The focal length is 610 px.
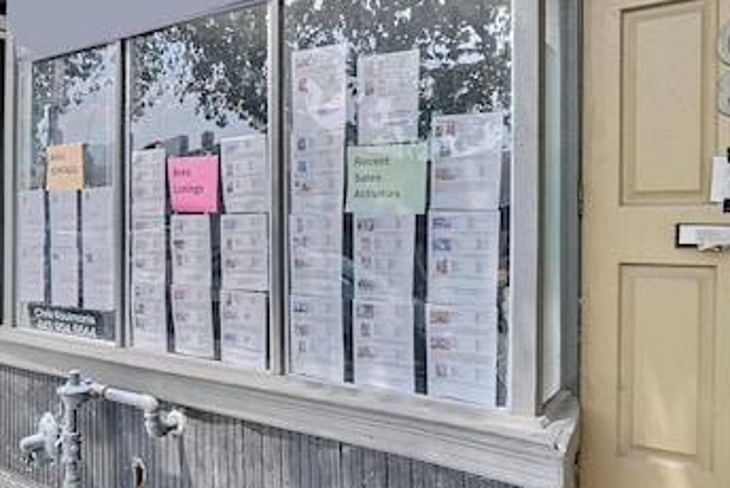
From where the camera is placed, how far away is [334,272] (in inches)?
83.8

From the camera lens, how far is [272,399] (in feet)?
6.92

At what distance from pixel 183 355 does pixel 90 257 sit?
743 mm

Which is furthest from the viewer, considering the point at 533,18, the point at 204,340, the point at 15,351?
the point at 15,351

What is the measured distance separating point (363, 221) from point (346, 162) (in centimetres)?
21

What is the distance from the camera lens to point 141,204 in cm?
262

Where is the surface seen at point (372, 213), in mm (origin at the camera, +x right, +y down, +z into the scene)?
(19, -103, 2052)

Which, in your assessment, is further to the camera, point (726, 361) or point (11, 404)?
point (11, 404)

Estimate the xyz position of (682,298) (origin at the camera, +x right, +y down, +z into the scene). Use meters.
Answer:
(0.96, 0.17, 1.94)

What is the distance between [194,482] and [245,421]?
15.5 inches

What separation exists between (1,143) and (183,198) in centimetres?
305

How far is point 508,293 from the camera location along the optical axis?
1844mm

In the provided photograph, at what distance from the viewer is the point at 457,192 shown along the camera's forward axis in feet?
6.27

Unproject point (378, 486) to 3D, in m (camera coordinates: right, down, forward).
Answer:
(0.04, 0.76, 1.91)

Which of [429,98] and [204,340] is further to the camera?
[204,340]

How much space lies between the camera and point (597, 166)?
6.64ft

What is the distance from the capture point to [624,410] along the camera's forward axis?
2.00m

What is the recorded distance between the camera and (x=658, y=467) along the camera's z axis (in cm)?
196

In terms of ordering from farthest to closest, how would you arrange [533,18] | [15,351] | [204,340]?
1. [15,351]
2. [204,340]
3. [533,18]

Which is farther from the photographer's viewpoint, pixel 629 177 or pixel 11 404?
pixel 11 404

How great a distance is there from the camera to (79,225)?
284 centimetres

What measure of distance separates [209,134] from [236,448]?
123cm

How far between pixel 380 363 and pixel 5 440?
2241mm
